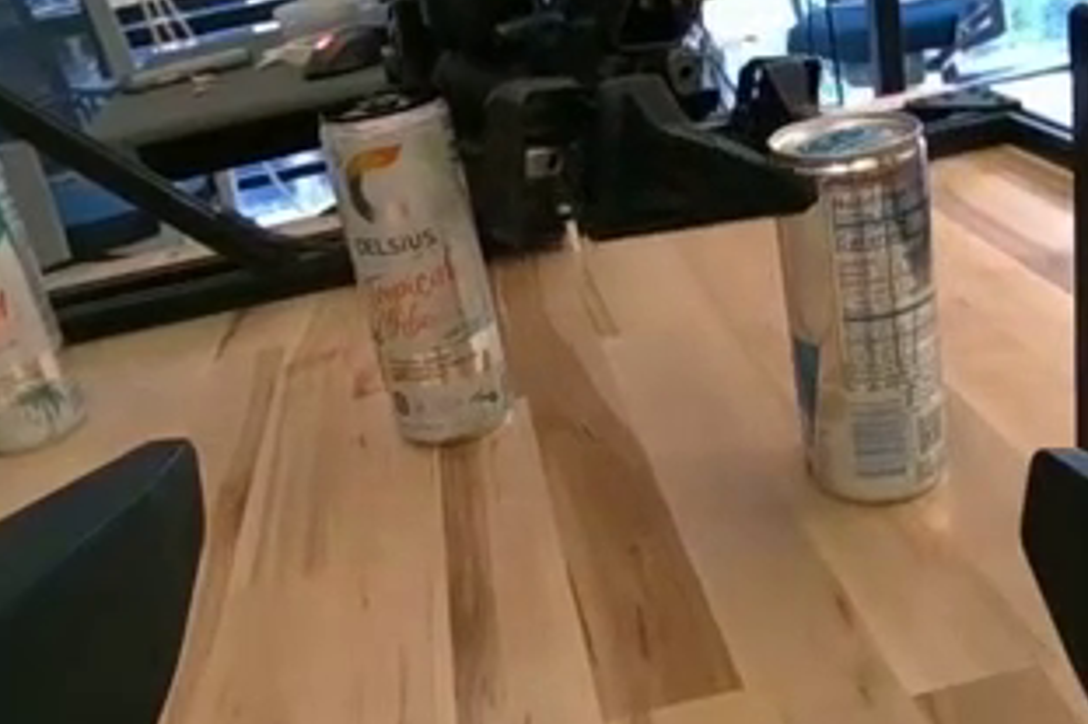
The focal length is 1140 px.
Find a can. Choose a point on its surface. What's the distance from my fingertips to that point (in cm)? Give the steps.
Where the fingertips would meet: pixel (646, 486), depth ≈ 10.9 cm
Can: pixel (858, 313), depth ≈ 39.6 cm
Forward = object depth - fingertip depth = 39.6 - 10.9 = 28.7 cm
Right of the fingertips ≈ 10.2 cm
Down from the fingertips ≈ -1.2 cm
Straight-line distance = √(forward² + right² + down²) = √(28.7² + 10.2² + (-1.2)²) = 30.5 cm
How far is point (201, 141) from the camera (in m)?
1.143
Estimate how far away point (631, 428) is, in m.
0.507
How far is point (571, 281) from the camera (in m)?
0.692
